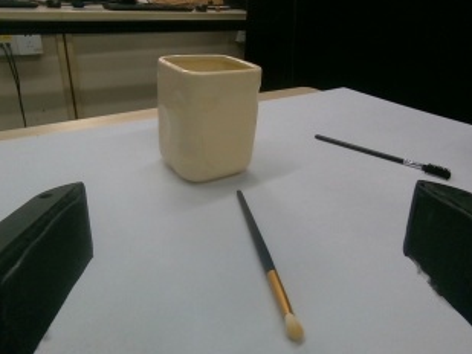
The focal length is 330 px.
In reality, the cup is 94 mm wide.
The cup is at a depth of 278 mm.
